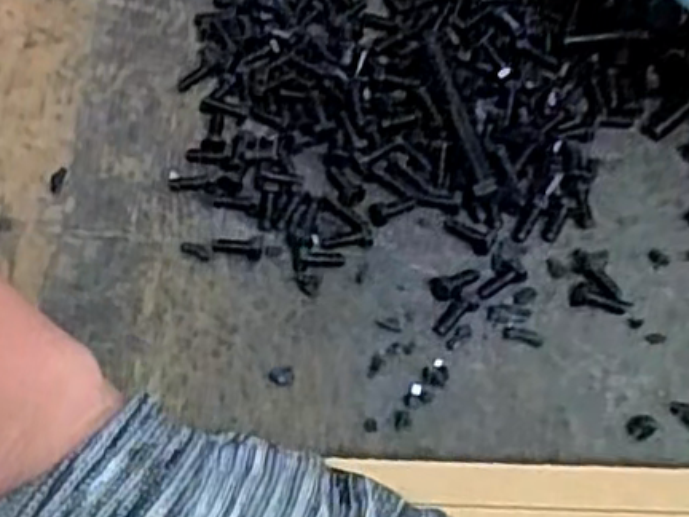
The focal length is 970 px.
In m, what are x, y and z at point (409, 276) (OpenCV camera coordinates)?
(0.024, 0.008, 0.401)

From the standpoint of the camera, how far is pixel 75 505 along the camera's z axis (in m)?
0.244

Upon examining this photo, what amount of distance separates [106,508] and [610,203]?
0.905ft

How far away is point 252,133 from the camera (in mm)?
420

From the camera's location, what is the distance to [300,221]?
403mm

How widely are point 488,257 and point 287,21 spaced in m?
0.144

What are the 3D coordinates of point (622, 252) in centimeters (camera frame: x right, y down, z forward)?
(11.1, -0.2, 42.8)

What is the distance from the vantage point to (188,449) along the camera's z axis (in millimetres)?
267

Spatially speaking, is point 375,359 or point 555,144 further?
point 555,144

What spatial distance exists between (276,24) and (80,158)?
0.113 meters

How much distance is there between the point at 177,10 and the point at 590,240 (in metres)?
0.213

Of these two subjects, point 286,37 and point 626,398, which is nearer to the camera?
point 626,398

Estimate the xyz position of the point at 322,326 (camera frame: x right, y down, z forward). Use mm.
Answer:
(-10, 27, 384)

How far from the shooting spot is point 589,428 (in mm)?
382

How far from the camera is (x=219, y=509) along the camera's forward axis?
25.3 cm

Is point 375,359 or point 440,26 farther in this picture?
point 440,26

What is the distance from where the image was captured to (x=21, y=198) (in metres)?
0.391

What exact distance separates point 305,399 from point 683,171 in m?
0.206

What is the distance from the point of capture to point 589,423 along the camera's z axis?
383 mm

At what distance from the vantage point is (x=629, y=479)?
0.341 meters

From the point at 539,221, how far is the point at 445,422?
3.99 inches
